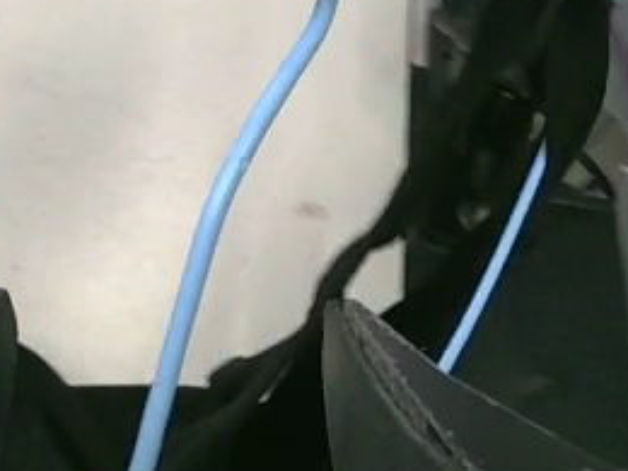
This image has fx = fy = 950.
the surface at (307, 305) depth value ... 21.7 in
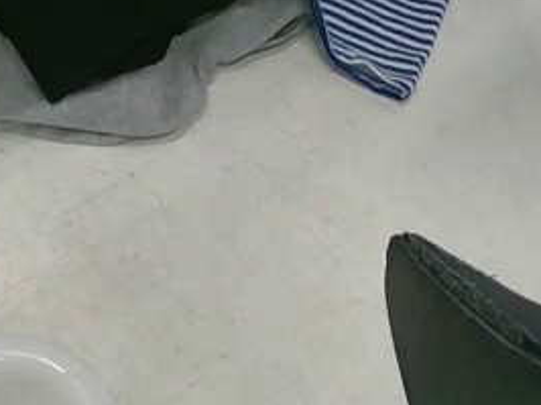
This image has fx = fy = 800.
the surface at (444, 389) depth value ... 4.7 in
